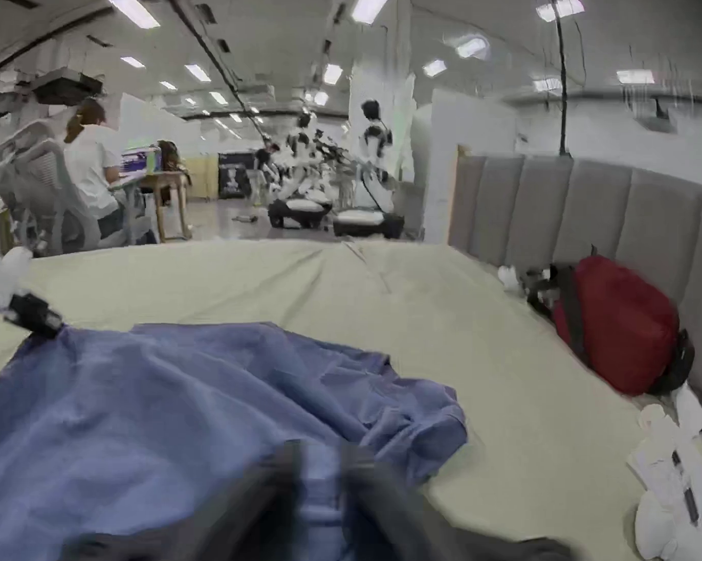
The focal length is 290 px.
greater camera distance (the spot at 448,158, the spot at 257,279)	The spot at 448,158
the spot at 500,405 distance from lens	27.0 cm
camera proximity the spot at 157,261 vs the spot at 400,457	The spot at 400,457
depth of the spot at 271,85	635.3 cm
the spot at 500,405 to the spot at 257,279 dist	46.4 cm
